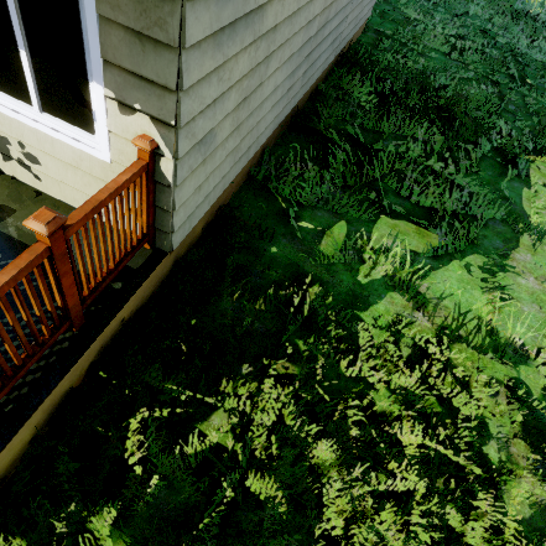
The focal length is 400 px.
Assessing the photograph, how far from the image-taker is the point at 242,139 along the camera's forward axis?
373 cm

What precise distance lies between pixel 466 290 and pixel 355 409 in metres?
2.07

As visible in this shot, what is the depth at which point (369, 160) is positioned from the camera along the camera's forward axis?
5497 millimetres

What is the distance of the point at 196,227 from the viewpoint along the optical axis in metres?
3.75

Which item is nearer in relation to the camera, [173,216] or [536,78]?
[173,216]

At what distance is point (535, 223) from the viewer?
16.9 ft

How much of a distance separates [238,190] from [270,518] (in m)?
3.13

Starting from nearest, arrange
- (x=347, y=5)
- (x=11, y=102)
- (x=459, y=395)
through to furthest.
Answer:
(x=11, y=102)
(x=459, y=395)
(x=347, y=5)

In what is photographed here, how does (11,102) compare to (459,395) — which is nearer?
(11,102)

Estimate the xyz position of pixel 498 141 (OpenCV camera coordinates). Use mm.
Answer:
(3921, -2293, 6549)

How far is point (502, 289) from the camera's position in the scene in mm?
4551

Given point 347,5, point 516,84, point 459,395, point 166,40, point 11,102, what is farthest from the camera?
point 516,84

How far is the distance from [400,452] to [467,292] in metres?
2.02

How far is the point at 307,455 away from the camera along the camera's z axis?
2.91 m

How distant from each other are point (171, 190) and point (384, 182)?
3.40 m

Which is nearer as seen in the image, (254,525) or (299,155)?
(254,525)

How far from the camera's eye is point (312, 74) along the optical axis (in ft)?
17.8

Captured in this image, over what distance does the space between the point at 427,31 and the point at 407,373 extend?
9.43 m

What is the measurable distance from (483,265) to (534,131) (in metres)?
4.53

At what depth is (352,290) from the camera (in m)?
4.02

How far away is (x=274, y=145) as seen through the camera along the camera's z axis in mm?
5207

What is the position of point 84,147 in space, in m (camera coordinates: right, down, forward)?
(-1.36, -0.91, 2.82)

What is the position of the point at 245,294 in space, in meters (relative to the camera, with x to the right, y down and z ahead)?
(-0.24, 0.17, 3.65)
